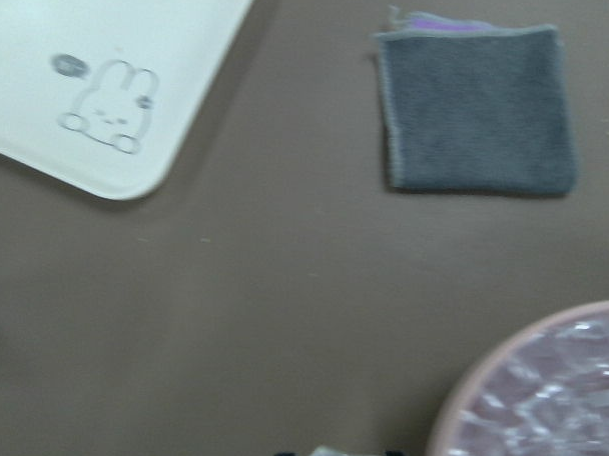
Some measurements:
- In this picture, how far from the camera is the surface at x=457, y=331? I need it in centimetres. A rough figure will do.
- 30 centimetres
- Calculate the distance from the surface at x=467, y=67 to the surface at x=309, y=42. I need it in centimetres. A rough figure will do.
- 11 centimetres
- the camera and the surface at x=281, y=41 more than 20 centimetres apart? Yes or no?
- yes
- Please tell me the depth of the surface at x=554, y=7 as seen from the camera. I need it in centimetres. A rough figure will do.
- 35 centimetres
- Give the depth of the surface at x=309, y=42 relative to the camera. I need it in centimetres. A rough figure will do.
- 34 centimetres
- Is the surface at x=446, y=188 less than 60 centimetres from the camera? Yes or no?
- yes
